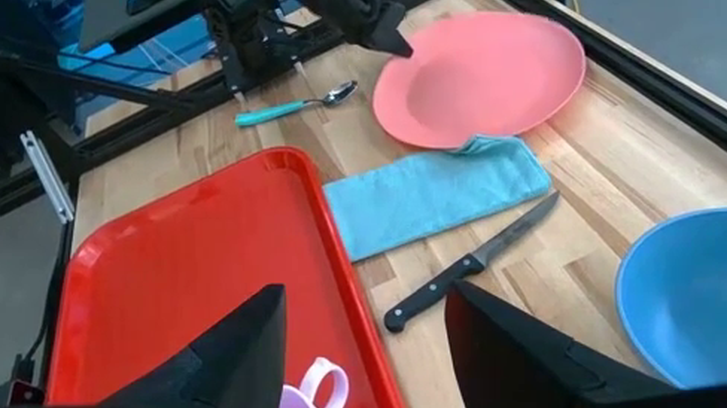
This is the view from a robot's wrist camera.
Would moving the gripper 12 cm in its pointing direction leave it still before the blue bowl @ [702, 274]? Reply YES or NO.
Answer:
YES
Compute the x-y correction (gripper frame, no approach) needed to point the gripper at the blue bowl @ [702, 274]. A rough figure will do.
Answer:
27 cm right, 11 cm down
